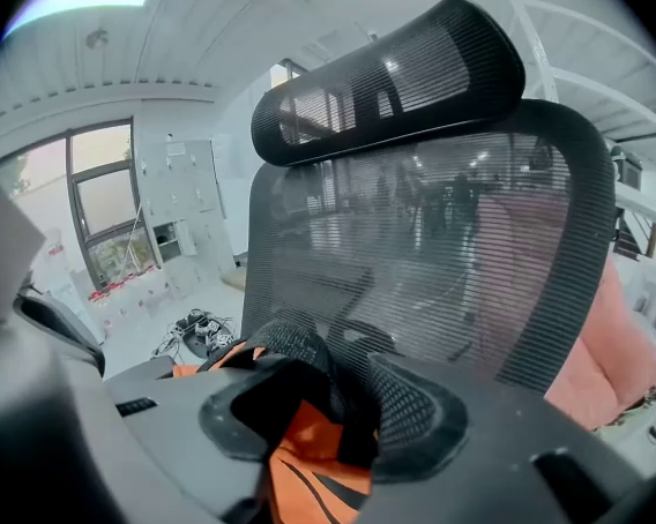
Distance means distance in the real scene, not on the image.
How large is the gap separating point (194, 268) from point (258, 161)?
7.074 ft

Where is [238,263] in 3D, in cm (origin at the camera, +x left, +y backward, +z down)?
(132.6, -243.4, 1.8)

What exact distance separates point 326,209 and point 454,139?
19.0 cm

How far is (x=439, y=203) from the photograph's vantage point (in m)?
0.168

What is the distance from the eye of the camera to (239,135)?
2439 millimetres

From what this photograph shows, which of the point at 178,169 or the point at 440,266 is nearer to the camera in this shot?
the point at 440,266

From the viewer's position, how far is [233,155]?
2252mm

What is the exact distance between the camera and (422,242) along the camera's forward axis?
18.4 centimetres

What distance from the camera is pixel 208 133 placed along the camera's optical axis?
2.047m

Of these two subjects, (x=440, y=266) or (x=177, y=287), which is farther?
(x=177, y=287)

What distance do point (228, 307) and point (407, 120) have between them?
76.45 inches

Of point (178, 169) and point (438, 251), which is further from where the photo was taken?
point (178, 169)

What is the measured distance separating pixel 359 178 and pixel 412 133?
0.290 ft

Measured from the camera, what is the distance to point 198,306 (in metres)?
1.649

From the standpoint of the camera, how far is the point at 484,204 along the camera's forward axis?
0.136 meters

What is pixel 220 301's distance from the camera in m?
1.726

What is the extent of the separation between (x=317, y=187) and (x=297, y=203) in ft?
0.156

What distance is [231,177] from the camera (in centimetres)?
225.7

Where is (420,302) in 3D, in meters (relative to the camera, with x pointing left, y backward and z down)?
(-0.108, -0.185, 0.047)

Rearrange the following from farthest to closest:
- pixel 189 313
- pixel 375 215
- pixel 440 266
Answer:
pixel 189 313 > pixel 375 215 > pixel 440 266

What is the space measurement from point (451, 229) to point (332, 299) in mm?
178

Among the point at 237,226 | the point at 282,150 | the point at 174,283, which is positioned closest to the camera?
the point at 282,150

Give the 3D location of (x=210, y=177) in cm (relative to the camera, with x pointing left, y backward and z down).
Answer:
(150.1, -189.5, -110.1)
